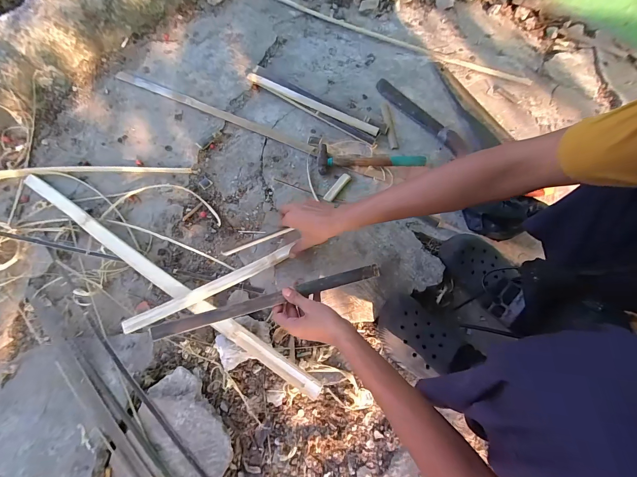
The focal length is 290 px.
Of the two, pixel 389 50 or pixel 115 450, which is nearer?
pixel 115 450

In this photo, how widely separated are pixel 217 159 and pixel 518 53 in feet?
3.474

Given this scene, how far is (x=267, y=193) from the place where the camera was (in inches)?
29.26

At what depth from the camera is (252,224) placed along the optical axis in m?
0.713

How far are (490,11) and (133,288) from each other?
1.430 m

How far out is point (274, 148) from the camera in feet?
2.589

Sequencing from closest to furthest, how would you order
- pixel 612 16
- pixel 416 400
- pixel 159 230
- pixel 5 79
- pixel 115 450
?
1. pixel 416 400
2. pixel 115 450
3. pixel 159 230
4. pixel 5 79
5. pixel 612 16

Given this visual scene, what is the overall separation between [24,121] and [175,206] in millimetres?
499

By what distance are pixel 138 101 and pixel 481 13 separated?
1.192 meters

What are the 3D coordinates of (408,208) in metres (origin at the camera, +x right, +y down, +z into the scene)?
(0.142, -0.047, 0.452)

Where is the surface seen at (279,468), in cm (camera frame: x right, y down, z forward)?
(-7.4, 43.3, 53.6)

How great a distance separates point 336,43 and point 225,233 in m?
0.758

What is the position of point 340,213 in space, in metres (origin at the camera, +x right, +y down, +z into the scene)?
(0.039, -0.046, 0.513)

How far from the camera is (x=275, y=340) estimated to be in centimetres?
61.5

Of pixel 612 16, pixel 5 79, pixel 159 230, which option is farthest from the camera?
pixel 612 16

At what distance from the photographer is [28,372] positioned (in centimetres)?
58.6

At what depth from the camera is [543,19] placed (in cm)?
103.1

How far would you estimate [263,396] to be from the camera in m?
0.575

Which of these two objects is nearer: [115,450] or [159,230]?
[115,450]

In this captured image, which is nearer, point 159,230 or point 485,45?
point 159,230

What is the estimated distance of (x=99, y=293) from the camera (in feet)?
2.011

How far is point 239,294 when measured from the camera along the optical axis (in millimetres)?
640

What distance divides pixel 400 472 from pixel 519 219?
603 millimetres
